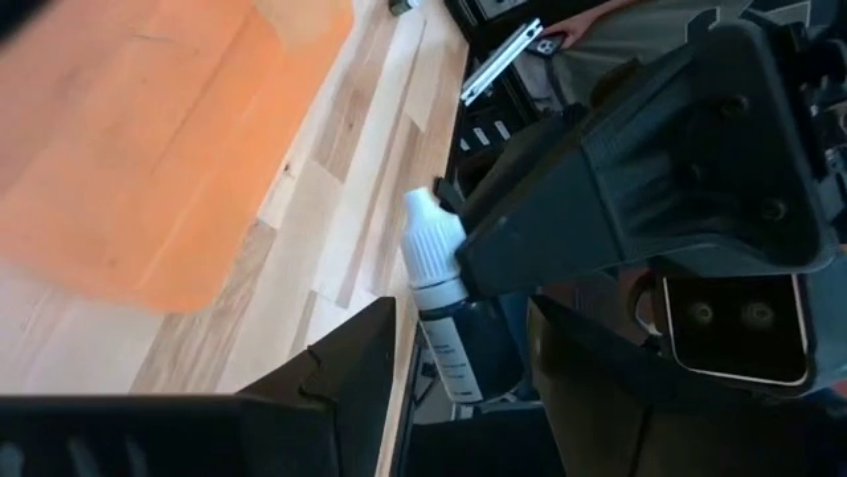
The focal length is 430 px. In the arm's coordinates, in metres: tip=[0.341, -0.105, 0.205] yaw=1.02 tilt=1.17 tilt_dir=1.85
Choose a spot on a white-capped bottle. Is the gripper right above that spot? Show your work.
White-capped bottle: at (437, 294)
Going straight down, the gripper lands at: (98, 368)
Error right in the picture ≈ -0.026 m, after correcting for the viewing angle (in raw pixels, the point is right of the landing spot)
Error up in the picture ≈ 0.000 m
Picture right, in the arm's axes = (cos(yaw), sin(yaw)) = (cos(1.02), sin(1.02)) = (0.523, 0.852)
Picture up, in the arm's axes = (-sin(yaw), cos(yaw)) = (-0.852, 0.523)
Move = error right * picture right + error up * picture up = -0.026 * (0.523, 0.852) + 0.000 * (-0.852, 0.523) = (-0.014, -0.022) m
Target = tip + move = (0.341, -0.105) + (-0.014, -0.022) = (0.327, -0.127) m
Distance to move = sqrt((-0.014)^2 + (-0.022)^2) = 0.026 m
Lined up (within 0.02 m)? 0.026 >= 0.02, so no
